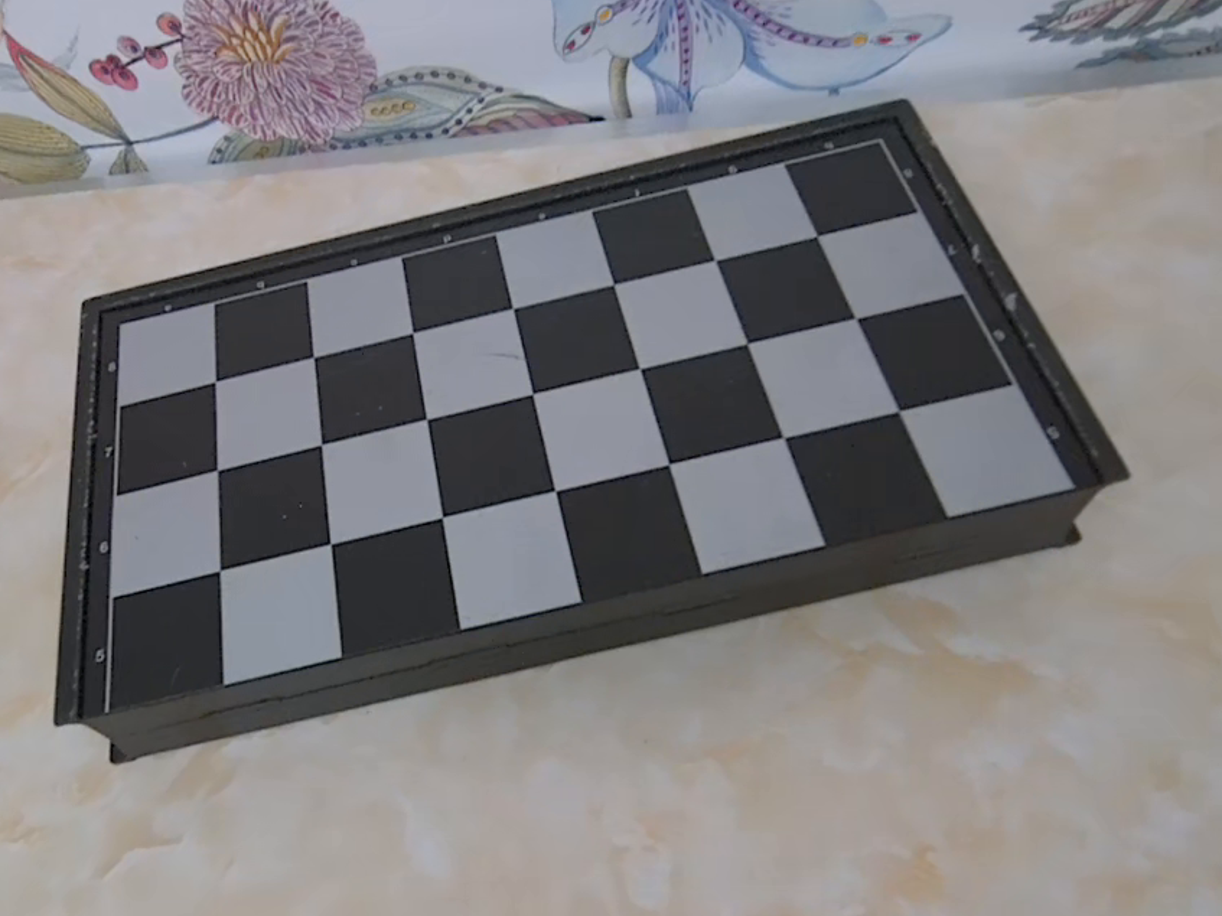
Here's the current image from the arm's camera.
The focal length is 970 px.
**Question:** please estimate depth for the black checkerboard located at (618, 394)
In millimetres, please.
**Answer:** The depth is 314 mm.

